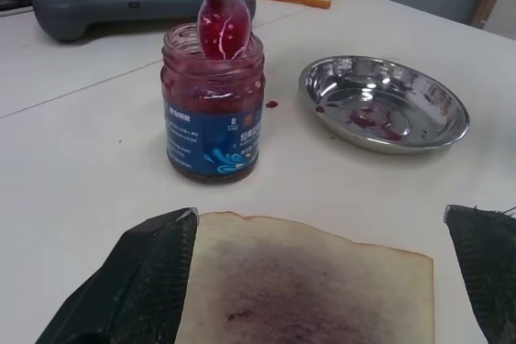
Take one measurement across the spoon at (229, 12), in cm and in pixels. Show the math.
Actual size ≈ 2.4 cm
Endpoints: (199, 12), (248, 12)
Size in the image = 248 − 199 = 49 px
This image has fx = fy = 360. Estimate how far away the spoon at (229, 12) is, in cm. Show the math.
Distance from the camera = focal length × actual size ÷ size in the image = 360 × 2.4 ÷ 49 = 17.6 cm
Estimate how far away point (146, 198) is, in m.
0.210
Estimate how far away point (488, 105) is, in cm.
37.1
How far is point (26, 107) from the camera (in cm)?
25.6
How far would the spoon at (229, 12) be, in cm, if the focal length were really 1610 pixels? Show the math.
Distance from the camera = focal length × actual size ÷ size in the image = 1610 × 2.4 ÷ 49 = 78.9 cm
